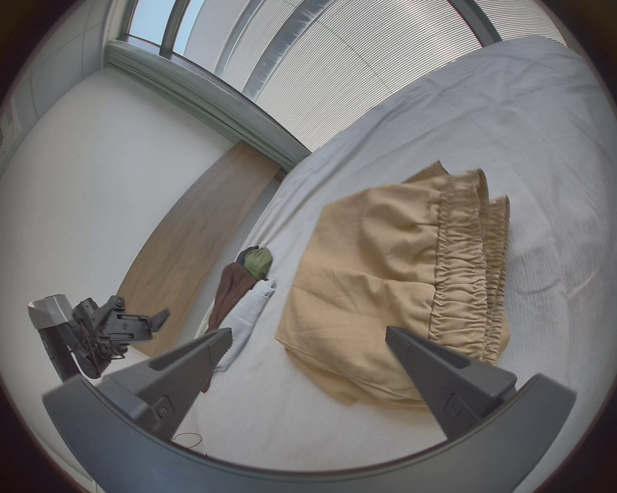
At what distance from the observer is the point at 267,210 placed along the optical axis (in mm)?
981

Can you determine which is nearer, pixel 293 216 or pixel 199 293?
pixel 293 216

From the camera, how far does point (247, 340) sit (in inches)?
13.10

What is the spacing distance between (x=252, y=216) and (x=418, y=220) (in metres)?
1.061

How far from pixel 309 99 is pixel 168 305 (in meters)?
1.432

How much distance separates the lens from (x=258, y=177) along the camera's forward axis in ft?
3.694

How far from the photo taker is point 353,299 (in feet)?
0.455

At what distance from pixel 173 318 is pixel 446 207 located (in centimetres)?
104.5

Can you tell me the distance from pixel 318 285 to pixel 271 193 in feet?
3.692

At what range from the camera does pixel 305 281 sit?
204 millimetres

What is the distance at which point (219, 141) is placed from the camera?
3.527ft

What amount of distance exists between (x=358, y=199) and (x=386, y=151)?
206 millimetres

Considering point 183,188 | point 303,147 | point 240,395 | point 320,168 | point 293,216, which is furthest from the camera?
point 303,147

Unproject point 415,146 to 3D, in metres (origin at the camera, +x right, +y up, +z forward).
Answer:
(0.195, 0.181, 0.241)

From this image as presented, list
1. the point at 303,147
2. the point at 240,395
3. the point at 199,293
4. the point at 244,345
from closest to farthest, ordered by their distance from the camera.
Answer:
the point at 240,395 → the point at 244,345 → the point at 199,293 → the point at 303,147

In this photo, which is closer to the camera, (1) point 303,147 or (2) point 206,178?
(2) point 206,178

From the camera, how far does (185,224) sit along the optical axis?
803mm

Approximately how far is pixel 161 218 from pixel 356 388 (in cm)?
114.1

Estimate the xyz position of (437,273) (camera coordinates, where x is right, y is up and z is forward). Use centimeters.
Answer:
(8.3, -1.7, 9.0)

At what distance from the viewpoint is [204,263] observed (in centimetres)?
82.0

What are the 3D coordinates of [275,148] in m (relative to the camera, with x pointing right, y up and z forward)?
(-0.241, 0.721, 1.103)

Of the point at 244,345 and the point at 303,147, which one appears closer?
the point at 244,345

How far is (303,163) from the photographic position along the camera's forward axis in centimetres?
102.1
